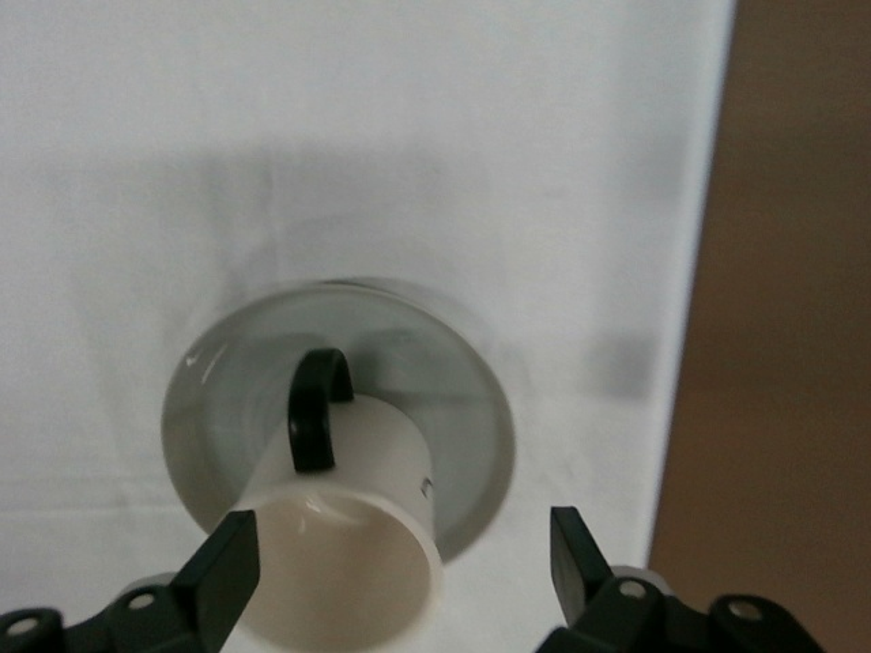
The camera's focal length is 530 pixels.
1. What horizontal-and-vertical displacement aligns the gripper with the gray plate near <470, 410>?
Right: 0.03 m / up: 0.01 m.
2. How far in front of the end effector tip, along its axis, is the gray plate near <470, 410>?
0.11 m.
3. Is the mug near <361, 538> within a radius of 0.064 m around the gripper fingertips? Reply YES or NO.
NO.
